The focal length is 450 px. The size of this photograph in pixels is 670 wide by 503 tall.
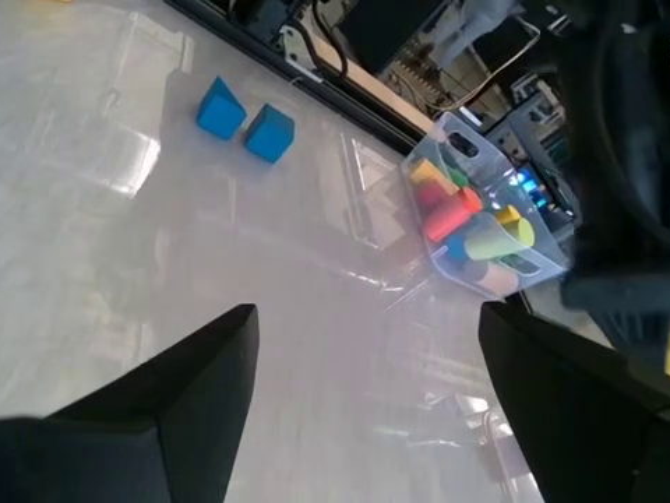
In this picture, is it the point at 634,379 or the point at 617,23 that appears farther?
the point at 617,23

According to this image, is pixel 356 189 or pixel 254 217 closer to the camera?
pixel 254 217

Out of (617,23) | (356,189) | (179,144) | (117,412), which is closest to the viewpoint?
(117,412)

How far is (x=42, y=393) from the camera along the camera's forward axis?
0.179m

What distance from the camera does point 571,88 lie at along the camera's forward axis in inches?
10.25

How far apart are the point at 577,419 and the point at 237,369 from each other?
5.9 cm

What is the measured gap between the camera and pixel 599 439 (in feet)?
0.222

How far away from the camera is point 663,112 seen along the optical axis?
0.248m

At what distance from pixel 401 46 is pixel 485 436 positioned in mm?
3239

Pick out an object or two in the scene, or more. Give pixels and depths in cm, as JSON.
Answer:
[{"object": "filled bin", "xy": [482, 218], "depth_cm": 44.0}]

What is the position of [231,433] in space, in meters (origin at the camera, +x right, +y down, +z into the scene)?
(-0.020, 0.034, 0.084)

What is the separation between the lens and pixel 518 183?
0.567 meters

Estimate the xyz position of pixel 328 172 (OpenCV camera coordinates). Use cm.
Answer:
(-0.6, -7.7, 44.1)

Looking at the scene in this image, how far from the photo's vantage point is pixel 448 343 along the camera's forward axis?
0.405 m

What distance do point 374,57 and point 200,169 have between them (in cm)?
329.6

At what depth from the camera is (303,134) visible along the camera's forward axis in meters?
0.450

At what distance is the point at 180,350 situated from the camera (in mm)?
78

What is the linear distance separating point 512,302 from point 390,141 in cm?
24.6
